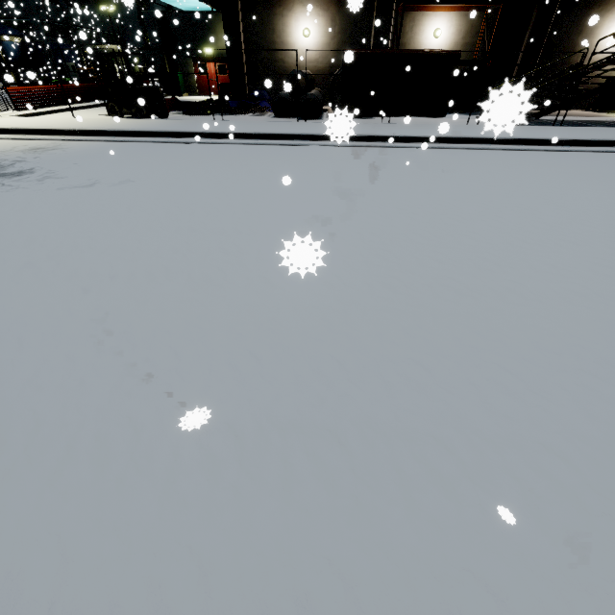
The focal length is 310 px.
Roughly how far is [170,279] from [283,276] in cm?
122

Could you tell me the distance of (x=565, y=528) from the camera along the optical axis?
1.52 metres

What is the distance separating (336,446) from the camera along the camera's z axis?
1.85 metres

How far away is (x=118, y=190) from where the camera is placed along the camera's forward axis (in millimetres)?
5684

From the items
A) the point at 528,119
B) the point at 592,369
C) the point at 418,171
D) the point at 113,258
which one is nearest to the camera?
the point at 592,369

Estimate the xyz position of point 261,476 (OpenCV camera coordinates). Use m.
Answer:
(-0.25, 0.93, 1.70)

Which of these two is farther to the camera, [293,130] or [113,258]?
[293,130]

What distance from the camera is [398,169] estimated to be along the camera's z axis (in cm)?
713

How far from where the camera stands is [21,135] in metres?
9.87

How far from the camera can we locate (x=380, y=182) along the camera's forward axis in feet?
20.6

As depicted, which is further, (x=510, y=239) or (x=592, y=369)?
(x=510, y=239)

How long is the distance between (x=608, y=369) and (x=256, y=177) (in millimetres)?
6266

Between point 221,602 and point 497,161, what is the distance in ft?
31.9

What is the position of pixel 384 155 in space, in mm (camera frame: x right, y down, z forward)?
(2107, -4148, 8375)

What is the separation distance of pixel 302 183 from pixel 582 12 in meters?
20.8

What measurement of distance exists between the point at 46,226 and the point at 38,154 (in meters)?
5.81

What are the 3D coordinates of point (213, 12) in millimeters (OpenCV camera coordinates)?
(-6789, -21341, 22281)

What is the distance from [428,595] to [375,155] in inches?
353

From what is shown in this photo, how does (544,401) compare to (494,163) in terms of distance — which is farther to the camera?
(494,163)

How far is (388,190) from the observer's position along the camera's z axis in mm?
5812

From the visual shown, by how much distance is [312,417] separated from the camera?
6.51 feet

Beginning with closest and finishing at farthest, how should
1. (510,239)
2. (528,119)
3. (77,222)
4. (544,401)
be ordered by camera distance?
(544,401), (510,239), (77,222), (528,119)

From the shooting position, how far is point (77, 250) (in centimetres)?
379
